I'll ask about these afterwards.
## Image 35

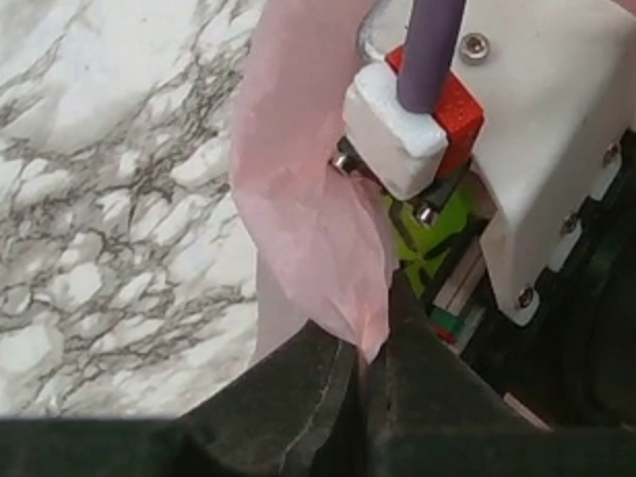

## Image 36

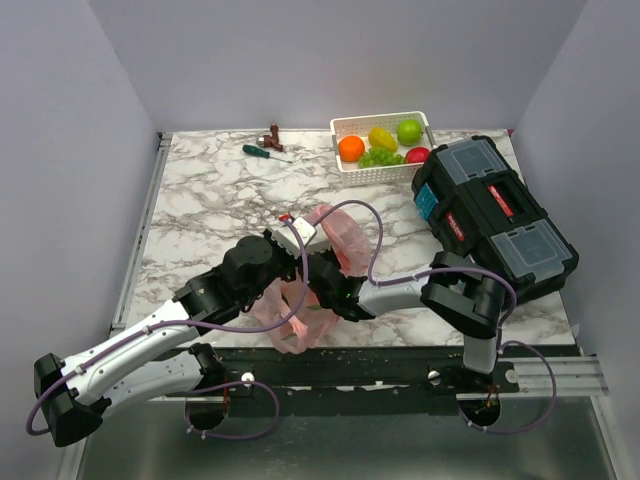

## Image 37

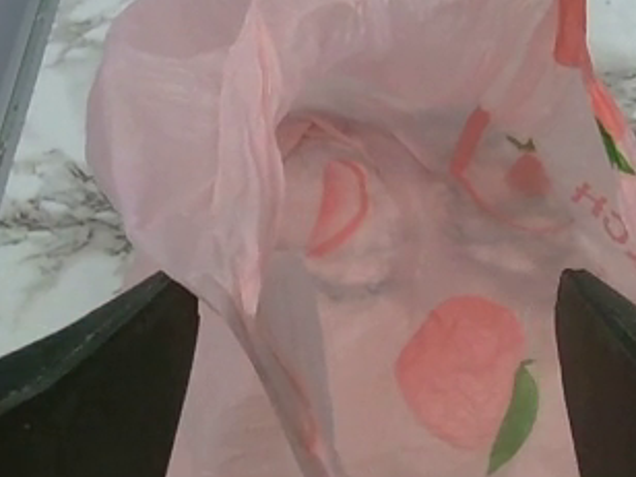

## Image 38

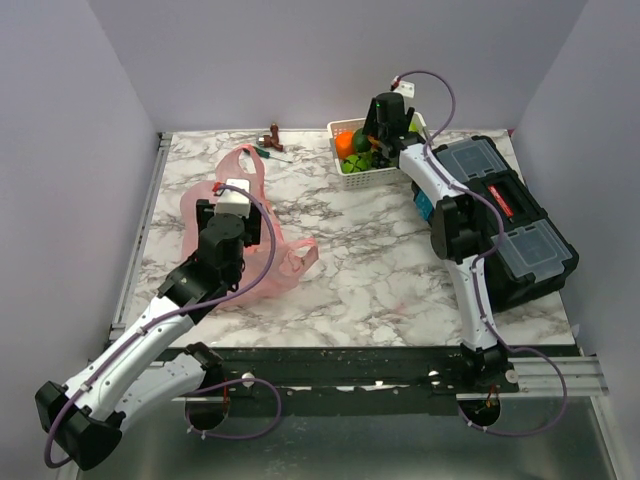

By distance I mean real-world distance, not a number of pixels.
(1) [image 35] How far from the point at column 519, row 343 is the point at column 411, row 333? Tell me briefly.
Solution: ~8 cm
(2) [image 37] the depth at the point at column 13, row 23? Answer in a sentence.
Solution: The camera is 61 cm from the point at column 13, row 23.
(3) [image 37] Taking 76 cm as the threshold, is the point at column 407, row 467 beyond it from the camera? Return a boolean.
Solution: False
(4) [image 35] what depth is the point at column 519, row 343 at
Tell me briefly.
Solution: About 18 cm.
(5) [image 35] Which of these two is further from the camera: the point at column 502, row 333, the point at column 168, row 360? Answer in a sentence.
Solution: The more distant is the point at column 168, row 360.
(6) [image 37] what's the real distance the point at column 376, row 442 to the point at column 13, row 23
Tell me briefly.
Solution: Just about 42 cm.
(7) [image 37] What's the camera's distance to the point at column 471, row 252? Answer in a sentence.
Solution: It's about 41 cm away.
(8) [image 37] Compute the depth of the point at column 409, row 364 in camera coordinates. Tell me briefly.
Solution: Depth: 39 cm.
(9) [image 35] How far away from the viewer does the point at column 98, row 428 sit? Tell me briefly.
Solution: Roughly 4 cm.
